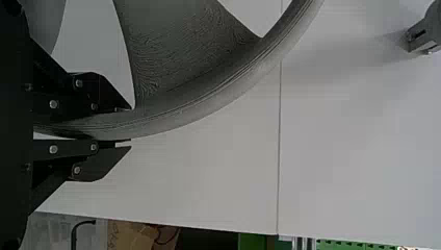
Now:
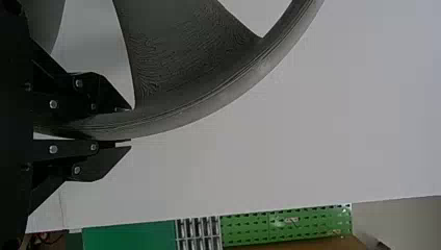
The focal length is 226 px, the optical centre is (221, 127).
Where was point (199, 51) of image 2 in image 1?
moved
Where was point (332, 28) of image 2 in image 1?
out of view
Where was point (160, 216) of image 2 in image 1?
[389, 238]
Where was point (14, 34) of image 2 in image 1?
on the gripper
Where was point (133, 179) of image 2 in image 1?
[361, 191]
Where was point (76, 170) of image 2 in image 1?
on the gripper
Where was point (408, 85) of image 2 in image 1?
out of view
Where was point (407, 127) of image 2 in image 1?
out of view
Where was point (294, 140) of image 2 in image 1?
out of view
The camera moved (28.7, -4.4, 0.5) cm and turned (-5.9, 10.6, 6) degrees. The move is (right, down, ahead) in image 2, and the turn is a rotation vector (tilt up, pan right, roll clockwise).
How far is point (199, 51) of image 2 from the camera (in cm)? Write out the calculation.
Match in image 1: it moved, so can't triangulate
Depth by eye ≈ 13.0 cm
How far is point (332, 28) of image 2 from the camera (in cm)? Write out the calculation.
Match in image 1: out of view, so can't triangulate
Depth by eye ≈ 35.3 cm
